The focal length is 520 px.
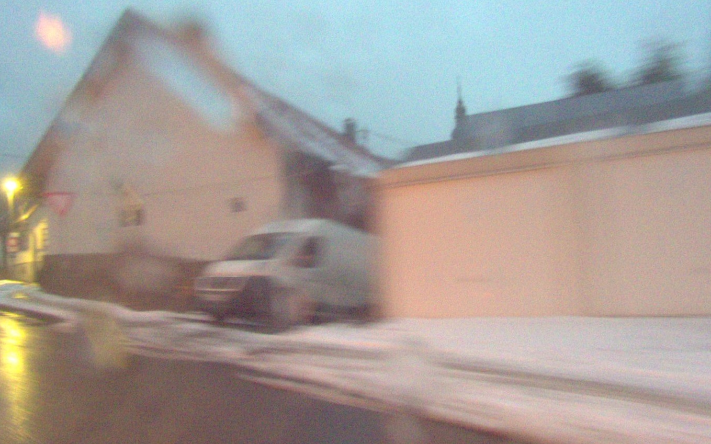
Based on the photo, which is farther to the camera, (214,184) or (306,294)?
(214,184)

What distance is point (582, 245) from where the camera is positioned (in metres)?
7.37

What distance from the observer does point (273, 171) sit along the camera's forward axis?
15.3m

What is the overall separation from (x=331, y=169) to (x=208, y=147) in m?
3.87

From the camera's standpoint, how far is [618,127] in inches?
286

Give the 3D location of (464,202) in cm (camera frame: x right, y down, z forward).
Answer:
(165, -29, 807)

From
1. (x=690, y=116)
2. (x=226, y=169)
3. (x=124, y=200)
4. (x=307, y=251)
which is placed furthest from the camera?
(x=124, y=200)

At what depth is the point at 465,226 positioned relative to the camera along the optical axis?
8024 millimetres

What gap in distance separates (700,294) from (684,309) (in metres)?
0.27

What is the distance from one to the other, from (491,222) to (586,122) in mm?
1823

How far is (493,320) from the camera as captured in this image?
7.66 meters

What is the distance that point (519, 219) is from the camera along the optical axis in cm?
773

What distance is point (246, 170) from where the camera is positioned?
1558 cm

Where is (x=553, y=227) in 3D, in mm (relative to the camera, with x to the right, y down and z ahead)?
(2782, 89, 7555)

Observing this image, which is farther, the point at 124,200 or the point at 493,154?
the point at 124,200

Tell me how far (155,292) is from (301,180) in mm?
6190

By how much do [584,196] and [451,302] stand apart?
2.35 m

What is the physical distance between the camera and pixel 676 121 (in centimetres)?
702

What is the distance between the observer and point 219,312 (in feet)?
32.2

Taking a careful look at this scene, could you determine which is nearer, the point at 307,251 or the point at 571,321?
the point at 571,321

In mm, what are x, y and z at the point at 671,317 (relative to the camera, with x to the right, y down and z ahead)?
(3997, 1191, 6846)

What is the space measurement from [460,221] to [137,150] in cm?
1285

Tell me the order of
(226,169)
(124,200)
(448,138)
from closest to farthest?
1. (448,138)
2. (226,169)
3. (124,200)
